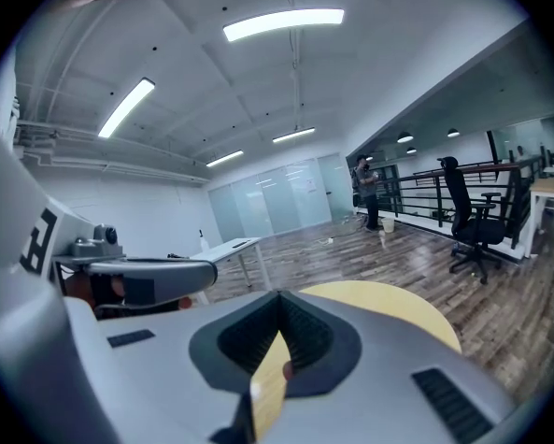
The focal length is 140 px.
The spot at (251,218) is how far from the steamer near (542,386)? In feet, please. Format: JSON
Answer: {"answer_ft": null}
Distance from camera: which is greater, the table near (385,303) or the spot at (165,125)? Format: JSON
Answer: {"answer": "spot at (165,125)"}
